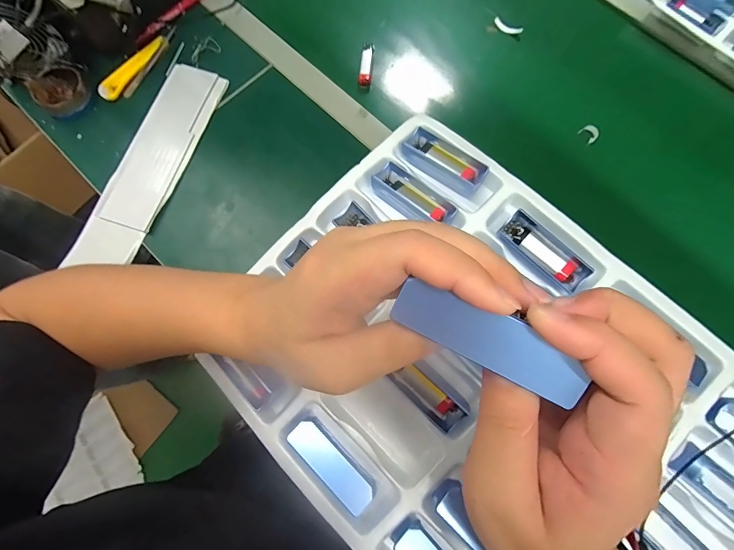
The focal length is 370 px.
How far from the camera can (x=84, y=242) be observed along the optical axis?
18.54 inches

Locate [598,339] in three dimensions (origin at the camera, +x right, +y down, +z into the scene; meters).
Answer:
(0.077, 0.022, 0.124)

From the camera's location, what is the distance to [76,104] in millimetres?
514

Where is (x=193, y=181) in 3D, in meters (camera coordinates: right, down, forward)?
(-0.228, -0.123, 0.491)

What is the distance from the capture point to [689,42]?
0.568 m

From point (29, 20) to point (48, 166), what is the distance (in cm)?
62.6

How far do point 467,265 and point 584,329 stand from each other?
0.044 meters

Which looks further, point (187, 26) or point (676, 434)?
point (187, 26)

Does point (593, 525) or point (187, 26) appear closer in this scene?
point (593, 525)

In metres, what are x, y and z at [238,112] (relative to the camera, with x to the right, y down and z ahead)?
(-0.179, -0.226, 0.522)

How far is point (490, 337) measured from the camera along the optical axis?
0.149m

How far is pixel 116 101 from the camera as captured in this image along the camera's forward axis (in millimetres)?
532

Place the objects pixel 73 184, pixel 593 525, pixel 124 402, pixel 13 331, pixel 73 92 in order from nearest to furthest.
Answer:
pixel 593 525 < pixel 13 331 < pixel 73 92 < pixel 73 184 < pixel 124 402

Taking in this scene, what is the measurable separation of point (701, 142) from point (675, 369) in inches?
26.73

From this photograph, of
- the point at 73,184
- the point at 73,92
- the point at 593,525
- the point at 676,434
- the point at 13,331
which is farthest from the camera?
the point at 73,184

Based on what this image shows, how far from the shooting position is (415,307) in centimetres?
15.0

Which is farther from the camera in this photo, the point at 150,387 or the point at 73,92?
the point at 150,387

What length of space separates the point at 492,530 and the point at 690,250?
0.670 meters

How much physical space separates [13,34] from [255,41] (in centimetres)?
28.4

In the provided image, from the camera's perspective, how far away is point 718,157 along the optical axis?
0.591 metres

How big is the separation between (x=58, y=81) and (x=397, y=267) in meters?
0.605

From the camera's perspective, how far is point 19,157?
2.965ft

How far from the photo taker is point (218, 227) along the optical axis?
485 mm
